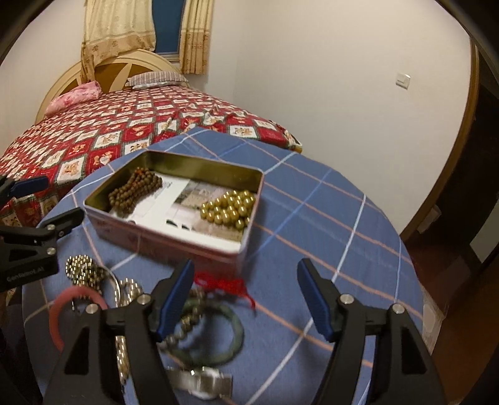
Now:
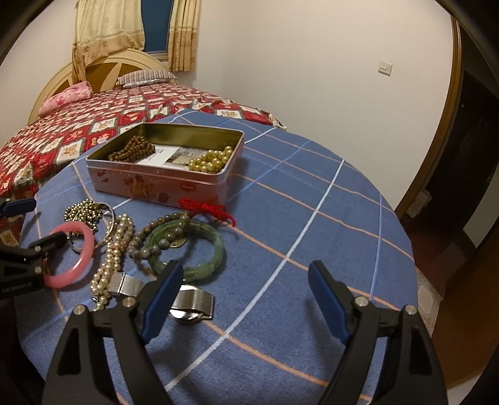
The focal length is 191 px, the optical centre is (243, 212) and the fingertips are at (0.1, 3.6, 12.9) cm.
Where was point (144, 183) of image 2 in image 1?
[151, 245]
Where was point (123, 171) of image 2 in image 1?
[126, 228]
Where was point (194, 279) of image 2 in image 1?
[213, 363]
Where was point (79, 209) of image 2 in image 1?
[80, 266]
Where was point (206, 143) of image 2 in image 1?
[220, 179]
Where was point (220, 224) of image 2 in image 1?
[237, 297]
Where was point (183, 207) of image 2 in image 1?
[197, 283]
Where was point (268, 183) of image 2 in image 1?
[288, 236]
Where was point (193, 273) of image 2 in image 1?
[212, 359]
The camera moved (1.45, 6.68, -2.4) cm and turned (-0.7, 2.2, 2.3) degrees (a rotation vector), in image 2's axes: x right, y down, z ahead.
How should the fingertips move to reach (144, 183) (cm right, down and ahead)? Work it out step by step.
Match in image 1: (151, 245)
Lens distortion: too large to triangulate
Estimated depth ≈ 19.3 cm
Right of the camera ≈ -11.1 cm
Down from the camera ≈ -3.2 cm
Offset = (right, down, depth) - fingertips = (-11.1, -3.2, 19.3) - (0.1, 3.6, 12.9) = (-11.2, -6.8, 6.4) cm
Would closing now pinch that exact spot? no
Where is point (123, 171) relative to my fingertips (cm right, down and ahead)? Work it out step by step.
Match in image 1: (126, 228)
Lens distortion: too large to triangulate
Estimated depth ≈ 18.5 cm
Right of the camera ≈ -13.7 cm
Down from the camera ≈ -4.7 cm
Offset = (right, down, depth) - fingertips = (-13.7, -4.7, 18.5) - (0.1, 3.6, 12.9) = (-13.8, -8.3, 5.6) cm
Would closing now pinch that exact spot? no
